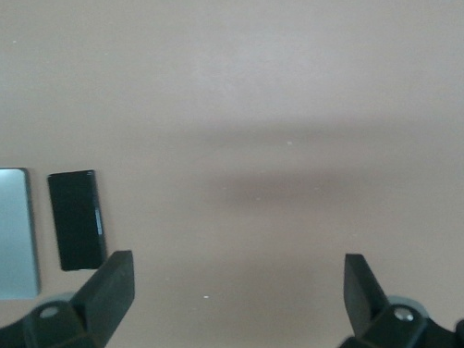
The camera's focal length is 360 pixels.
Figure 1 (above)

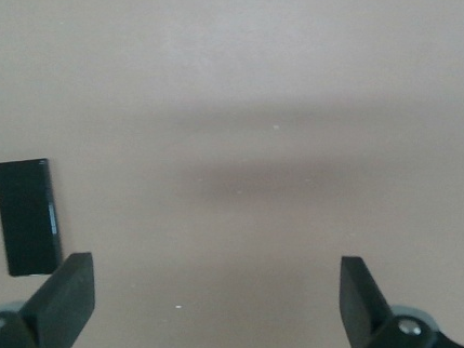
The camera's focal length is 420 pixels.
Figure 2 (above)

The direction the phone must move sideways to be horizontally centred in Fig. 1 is right.
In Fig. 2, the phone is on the left.
